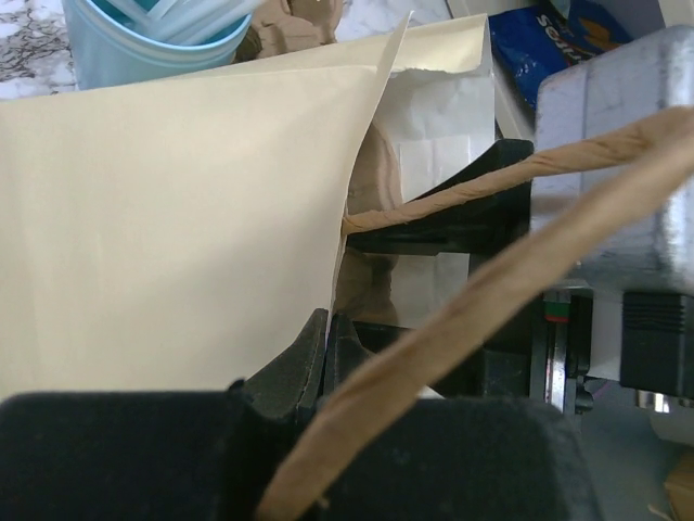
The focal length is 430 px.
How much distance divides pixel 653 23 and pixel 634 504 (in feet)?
2.312

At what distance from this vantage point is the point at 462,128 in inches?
8.40

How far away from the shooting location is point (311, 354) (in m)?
0.100

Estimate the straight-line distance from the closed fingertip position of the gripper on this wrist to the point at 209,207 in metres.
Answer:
0.082

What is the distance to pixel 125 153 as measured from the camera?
190 millimetres

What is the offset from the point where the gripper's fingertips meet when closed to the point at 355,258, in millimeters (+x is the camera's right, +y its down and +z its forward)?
(9, -22, 64)

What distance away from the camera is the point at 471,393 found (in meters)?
0.131

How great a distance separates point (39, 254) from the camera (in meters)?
0.198

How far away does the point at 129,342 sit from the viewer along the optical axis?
0.650 feet

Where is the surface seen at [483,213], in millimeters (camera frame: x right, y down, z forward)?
(44, -17, 140)

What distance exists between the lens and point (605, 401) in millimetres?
618

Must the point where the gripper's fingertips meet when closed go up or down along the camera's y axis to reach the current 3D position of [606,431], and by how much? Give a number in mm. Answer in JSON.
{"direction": "down", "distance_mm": 225}

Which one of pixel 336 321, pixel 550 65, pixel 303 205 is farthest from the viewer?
pixel 550 65

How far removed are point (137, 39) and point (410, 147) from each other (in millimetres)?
156

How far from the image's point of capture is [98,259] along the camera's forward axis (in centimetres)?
19.9

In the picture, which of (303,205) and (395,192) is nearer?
(303,205)

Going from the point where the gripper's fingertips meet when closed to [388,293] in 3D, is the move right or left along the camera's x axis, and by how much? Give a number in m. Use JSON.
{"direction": "right", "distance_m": 0.027}

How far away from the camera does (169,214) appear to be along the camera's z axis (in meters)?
0.192

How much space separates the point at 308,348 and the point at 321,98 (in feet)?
0.363

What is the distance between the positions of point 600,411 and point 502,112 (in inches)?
17.66

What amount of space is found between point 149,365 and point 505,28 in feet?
1.810

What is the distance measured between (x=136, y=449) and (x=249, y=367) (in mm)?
160

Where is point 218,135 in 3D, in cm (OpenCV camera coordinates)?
(-5.7, -5.7, 18.4)

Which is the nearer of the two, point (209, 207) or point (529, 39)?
point (209, 207)

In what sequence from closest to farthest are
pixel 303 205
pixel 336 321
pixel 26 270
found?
pixel 336 321, pixel 303 205, pixel 26 270

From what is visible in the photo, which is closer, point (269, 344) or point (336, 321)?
point (336, 321)

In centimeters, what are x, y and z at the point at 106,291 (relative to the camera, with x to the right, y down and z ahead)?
(-11.5, 1.2, 20.0)
